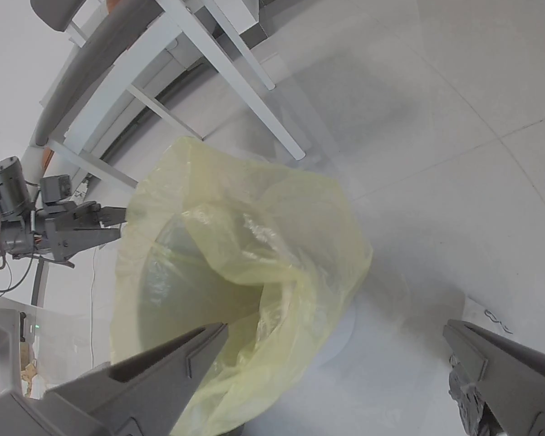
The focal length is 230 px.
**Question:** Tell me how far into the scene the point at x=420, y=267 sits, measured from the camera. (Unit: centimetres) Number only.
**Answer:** 30.8

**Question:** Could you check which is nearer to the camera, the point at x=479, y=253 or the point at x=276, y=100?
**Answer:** point at x=479, y=253

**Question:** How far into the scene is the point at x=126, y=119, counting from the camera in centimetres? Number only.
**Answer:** 128.9

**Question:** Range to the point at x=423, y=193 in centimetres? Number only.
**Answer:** 34.3

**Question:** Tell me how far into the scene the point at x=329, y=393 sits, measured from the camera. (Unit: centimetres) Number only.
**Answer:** 32.2

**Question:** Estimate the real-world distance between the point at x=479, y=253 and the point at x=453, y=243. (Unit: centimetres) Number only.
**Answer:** 4.4

